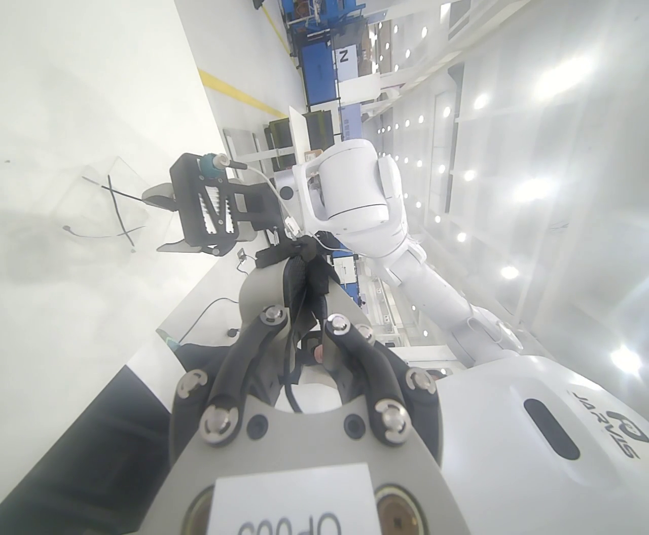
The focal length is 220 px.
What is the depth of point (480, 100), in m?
4.18
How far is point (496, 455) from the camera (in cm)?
28.9
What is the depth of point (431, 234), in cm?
587.2
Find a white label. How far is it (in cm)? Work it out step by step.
Location: (325, 500)
Opposite edges: (213, 499), (374, 499)
Apparent span = 374 − 213 = 161 px
True span ≈ 3.4 cm
Depth = focal length × true span / apparent span = 220 × 3.4 / 161 = 4.6 cm
